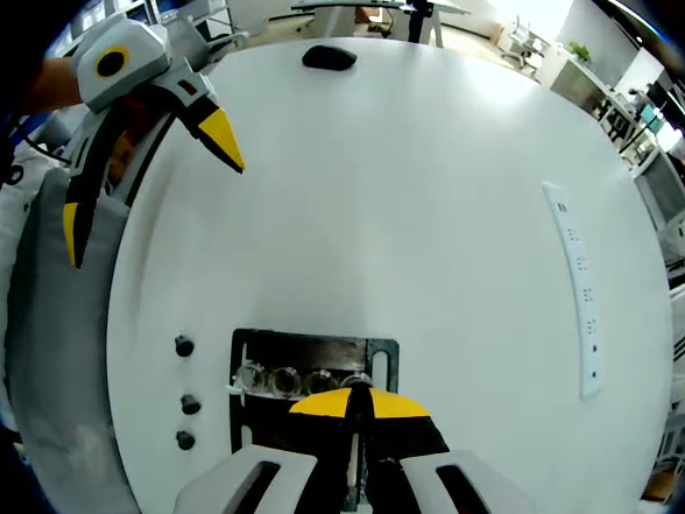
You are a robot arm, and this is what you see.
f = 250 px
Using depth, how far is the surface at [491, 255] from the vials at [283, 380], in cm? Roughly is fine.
The distance is about 22 cm.
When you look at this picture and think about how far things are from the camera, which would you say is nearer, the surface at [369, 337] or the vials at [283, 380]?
Should be the vials at [283, 380].
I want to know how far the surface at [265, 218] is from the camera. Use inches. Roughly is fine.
I'd say 9 in.
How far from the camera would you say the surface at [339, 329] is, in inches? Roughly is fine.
Close to 8 in.
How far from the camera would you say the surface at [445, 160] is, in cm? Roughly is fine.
Roughly 26 cm from the viewpoint.
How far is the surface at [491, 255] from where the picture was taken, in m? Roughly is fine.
The camera is 0.22 m from the surface at [491, 255].
